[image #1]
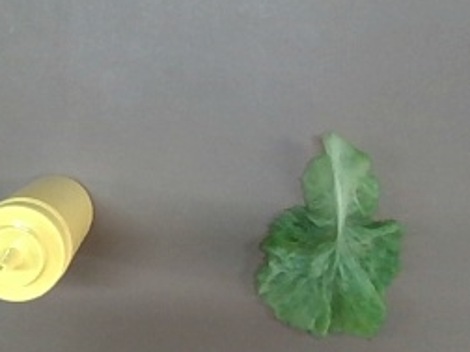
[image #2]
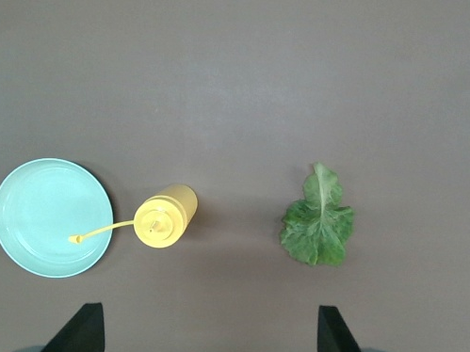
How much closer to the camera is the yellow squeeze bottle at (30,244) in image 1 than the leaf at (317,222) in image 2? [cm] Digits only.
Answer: 15.3
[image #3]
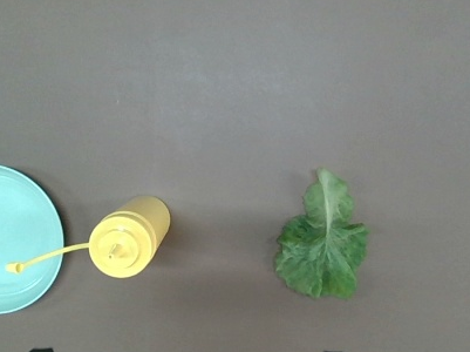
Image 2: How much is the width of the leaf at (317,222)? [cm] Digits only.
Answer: 10.9
